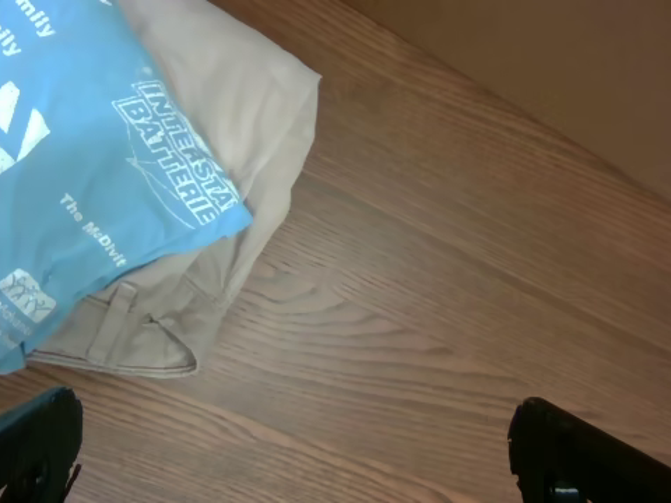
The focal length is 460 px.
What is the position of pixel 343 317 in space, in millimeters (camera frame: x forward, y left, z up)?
(402, -6, -58)

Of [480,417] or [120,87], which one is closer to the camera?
[120,87]

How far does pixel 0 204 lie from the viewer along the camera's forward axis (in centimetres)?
24.6

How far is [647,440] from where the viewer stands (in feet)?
1.68

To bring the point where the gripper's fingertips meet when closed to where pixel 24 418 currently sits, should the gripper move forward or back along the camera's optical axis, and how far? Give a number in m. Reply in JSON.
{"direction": "back", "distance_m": 0.022}

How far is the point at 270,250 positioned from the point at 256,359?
92mm

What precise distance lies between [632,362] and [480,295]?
0.20m

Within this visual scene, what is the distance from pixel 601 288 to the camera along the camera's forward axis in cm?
50.4

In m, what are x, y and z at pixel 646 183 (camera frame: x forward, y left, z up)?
(0.526, -0.342, 0.075)

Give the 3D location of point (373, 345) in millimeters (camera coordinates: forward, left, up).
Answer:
(410, -33, -84)

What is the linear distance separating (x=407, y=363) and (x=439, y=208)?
14.9 cm

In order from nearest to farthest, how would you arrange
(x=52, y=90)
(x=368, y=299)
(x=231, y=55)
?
1. (x=52, y=90)
2. (x=231, y=55)
3. (x=368, y=299)

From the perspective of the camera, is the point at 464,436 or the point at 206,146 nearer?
the point at 206,146

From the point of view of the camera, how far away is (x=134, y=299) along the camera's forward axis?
0.28m

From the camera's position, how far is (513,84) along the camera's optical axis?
453mm

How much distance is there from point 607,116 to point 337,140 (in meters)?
0.26

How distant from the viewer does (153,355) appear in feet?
0.99

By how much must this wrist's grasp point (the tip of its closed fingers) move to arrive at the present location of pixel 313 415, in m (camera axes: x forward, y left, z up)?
(0.292, 0.010, -0.106)

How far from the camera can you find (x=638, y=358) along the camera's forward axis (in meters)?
0.52

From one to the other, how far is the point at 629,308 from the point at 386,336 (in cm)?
29.1

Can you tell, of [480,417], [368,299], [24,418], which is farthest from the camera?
[480,417]

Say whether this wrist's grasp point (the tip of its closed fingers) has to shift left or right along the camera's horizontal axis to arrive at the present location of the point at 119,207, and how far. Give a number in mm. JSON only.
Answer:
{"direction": "left", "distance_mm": 124}

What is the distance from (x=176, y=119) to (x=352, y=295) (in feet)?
0.69

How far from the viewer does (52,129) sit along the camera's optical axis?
0.24 metres

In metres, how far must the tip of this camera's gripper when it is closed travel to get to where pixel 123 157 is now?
0.22

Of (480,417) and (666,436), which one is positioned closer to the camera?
(480,417)

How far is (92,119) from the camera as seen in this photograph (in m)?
0.25
